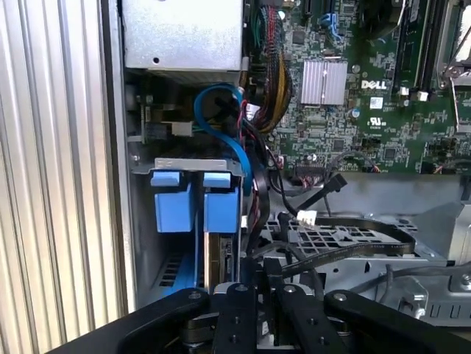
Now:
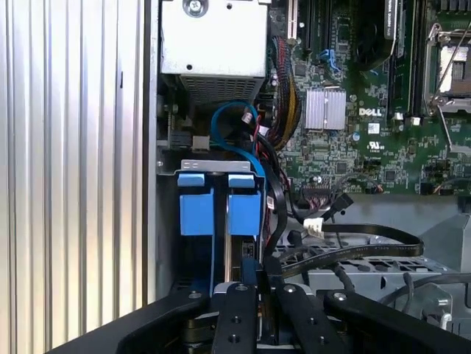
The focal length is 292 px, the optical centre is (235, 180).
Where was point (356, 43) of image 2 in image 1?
[363, 6]
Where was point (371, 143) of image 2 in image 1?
[372, 119]
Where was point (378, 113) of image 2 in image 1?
[383, 86]
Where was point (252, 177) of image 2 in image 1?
[228, 176]
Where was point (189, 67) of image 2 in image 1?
[156, 60]
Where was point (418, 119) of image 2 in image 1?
[426, 94]
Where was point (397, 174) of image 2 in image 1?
[398, 152]
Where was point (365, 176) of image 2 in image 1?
[363, 154]
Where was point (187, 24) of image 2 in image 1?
[150, 12]
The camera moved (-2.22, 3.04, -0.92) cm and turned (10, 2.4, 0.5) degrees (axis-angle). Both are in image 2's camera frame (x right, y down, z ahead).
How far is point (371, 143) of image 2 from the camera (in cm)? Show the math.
In image 1: (372, 119)
Lens distortion: small
Without the rotation = (372, 119) rotated by (-10, -2.4, -0.5) degrees = (354, 170)
Disparity in y = 170 - 143 = 27 px
Pixels from centre = 170 - 180 = -10 px
Depth = (focal length * move down - pixels from centre * move ahead) / disparity = (292 * 3.04 - (-10) * (-0.92)) / 27 = (887.68 - 9.2) / 27 = 878.48 / 27 = 32.5 cm
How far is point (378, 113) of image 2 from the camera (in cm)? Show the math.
In image 1: (383, 86)
Lens distortion: small
Without the rotation = (383, 86) rotated by (-10, -2.4, -0.5) degrees = (362, 140)
Disparity in y = 140 - 113 = 27 px
Pixels from centre = 140 - 180 = -40 px
Depth = (focal length * move down - pixels from centre * move ahead) / disparity = (292 * 3.04 - (-40) * (-0.92)) / 27 = (887.68 - 36.8) / 27 = 850.88 / 27 = 31.5 cm
